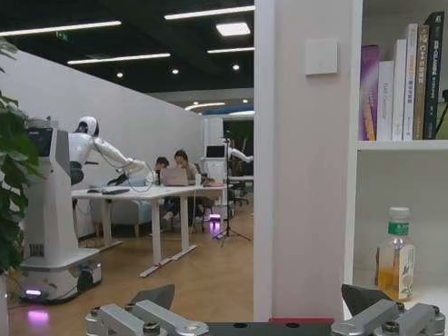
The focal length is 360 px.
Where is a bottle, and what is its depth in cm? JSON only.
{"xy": [397, 249], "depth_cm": 75.2}
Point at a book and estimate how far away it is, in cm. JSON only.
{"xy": [435, 20], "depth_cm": 72.2}
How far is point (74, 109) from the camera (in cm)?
446.7
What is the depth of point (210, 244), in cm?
436.6
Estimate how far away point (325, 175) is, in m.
1.01
